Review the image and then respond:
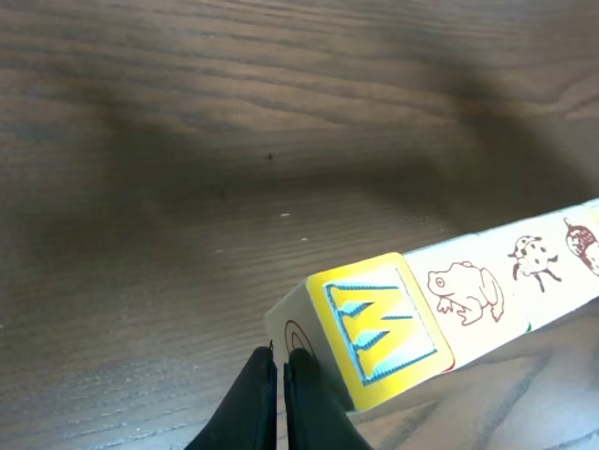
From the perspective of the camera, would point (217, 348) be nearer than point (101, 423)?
No

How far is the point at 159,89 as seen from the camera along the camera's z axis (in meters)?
0.218

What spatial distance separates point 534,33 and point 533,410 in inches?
13.26

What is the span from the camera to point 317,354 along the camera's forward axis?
0.293ft

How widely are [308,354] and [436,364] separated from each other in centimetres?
2.8

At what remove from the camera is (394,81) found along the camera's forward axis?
0.978 ft

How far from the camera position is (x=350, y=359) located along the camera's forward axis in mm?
84

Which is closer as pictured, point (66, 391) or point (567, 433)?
point (66, 391)

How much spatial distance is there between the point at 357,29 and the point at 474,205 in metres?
0.155

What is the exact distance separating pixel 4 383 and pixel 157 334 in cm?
6.3

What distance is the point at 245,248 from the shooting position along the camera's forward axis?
219 mm

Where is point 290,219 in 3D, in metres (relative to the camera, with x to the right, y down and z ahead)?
(-0.006, -0.003, 0.235)

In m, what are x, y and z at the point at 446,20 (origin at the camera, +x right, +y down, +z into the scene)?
(0.122, -0.170, 0.340)

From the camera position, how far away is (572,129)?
0.384m

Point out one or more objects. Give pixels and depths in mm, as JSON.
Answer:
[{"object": "yellow block", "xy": [381, 331], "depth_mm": 89}]

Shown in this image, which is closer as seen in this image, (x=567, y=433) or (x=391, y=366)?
(x=391, y=366)

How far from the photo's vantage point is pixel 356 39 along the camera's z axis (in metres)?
0.291

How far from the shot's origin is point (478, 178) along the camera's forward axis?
1.027 feet
